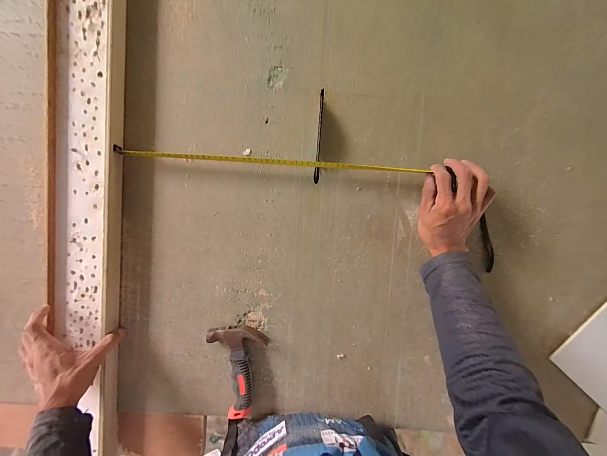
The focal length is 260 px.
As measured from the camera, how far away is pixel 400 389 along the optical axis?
0.47m

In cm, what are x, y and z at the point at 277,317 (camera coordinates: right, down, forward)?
(-4.7, 16.3, 46.7)

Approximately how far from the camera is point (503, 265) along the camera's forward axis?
0.45 meters

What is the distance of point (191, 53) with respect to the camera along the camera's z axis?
0.44 meters

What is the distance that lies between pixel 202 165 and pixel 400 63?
15.13 inches

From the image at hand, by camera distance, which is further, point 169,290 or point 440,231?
point 169,290

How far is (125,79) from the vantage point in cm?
43.8

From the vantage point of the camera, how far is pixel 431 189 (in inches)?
16.41

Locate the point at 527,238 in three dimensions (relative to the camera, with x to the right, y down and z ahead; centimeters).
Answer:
(39.5, 1.8, 45.1)

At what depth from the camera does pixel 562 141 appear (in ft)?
1.47

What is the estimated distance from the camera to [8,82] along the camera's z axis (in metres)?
0.44

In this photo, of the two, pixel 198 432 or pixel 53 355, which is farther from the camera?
pixel 198 432

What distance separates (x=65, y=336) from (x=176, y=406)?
235 millimetres

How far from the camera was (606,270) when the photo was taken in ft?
1.46

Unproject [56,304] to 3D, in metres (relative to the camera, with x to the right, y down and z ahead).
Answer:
(-0.436, 0.135, 0.451)

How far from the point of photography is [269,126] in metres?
0.45

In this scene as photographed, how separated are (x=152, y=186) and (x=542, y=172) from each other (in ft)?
2.25

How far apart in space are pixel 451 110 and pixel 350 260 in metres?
0.32

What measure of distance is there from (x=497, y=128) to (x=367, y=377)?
19.67 inches

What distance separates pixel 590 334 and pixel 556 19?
1.19 metres
